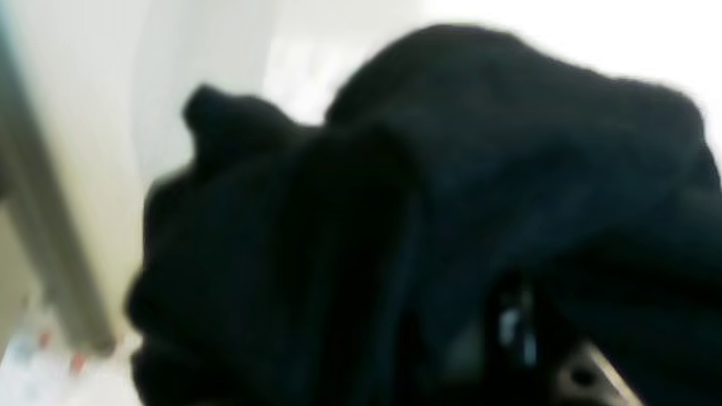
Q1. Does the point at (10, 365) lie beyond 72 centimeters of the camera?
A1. No.

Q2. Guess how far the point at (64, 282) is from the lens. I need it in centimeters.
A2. 35.1 centimeters.

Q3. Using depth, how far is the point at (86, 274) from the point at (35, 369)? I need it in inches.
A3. 3.3 inches.

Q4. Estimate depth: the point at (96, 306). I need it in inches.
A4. 14.6 inches.

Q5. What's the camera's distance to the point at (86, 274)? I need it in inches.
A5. 13.9 inches.

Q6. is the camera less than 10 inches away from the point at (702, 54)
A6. No.

